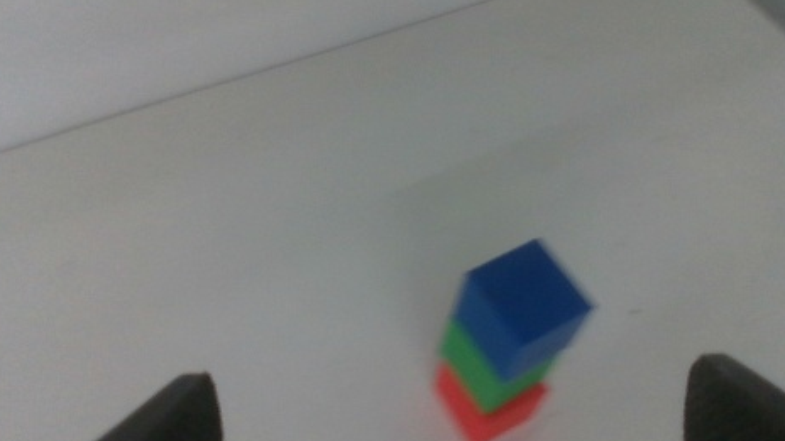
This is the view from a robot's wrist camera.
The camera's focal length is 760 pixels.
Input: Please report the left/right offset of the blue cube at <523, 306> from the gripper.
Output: Roughly 42 mm to the right.
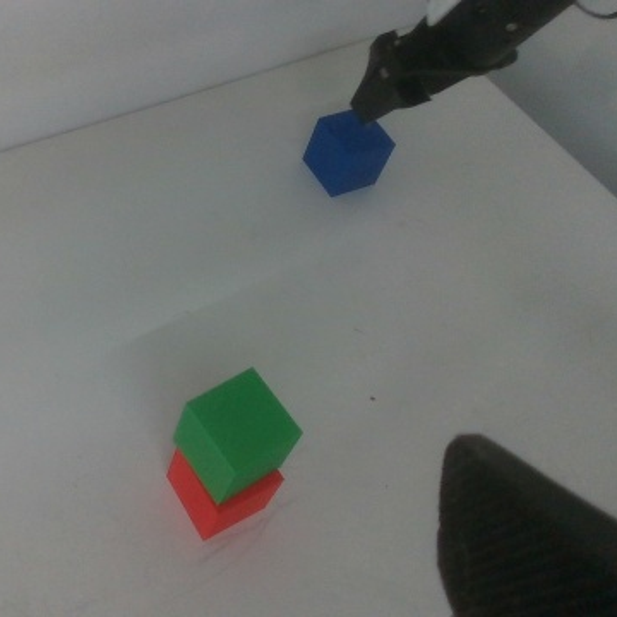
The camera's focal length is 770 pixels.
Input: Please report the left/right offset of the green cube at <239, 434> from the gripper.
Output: Roughly 24 mm to the right.
